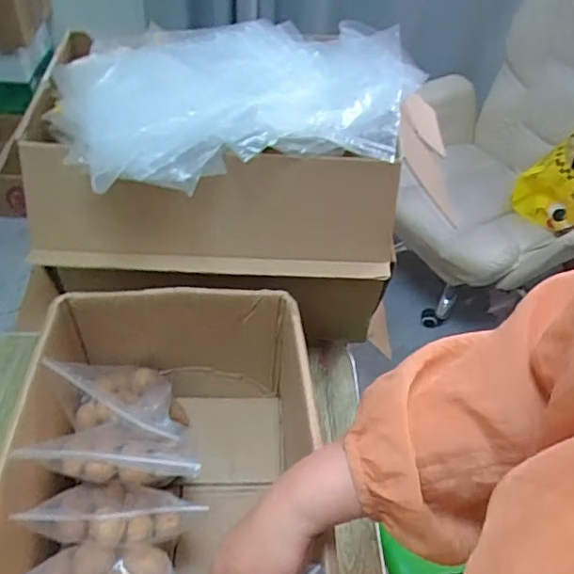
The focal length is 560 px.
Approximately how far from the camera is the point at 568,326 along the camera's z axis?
314 millimetres

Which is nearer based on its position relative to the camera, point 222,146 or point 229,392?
point 222,146

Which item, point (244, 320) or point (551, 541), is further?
point (244, 320)

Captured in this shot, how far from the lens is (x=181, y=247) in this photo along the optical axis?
2.039 ft

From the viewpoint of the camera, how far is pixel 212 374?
0.668 m

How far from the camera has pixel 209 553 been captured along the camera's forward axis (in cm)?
56.8

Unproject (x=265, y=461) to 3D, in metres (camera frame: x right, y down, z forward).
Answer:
(-0.024, 0.198, 0.634)

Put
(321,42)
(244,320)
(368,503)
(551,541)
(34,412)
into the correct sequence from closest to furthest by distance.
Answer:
(551,541) → (368,503) → (34,412) → (244,320) → (321,42)

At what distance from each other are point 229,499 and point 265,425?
0.100 metres

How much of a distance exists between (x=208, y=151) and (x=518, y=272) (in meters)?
1.168

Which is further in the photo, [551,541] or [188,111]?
[188,111]

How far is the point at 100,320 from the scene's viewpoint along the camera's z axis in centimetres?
59.5

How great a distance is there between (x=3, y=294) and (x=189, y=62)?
1235mm

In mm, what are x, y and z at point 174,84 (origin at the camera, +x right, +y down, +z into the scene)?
(-115, -208, 573)

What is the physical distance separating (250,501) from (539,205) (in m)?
1.234

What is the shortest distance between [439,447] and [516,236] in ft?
4.122

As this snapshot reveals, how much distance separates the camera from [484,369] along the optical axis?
1.199 feet

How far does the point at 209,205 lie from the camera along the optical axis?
0.581m

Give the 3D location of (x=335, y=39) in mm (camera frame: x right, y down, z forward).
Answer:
(58, -297, 669)

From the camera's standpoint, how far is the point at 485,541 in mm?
252

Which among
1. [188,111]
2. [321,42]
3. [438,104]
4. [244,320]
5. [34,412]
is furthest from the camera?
[438,104]

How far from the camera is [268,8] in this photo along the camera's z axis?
1.416 meters

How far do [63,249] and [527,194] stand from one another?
50.06 inches
